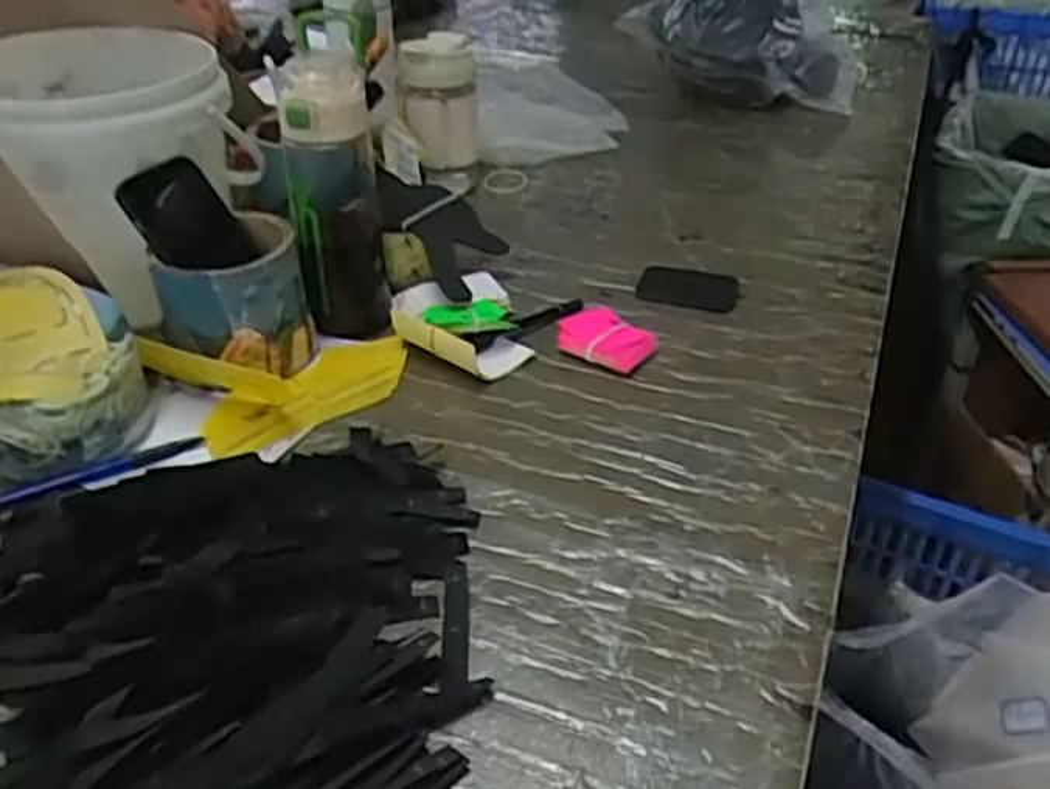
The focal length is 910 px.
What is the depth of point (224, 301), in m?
0.647
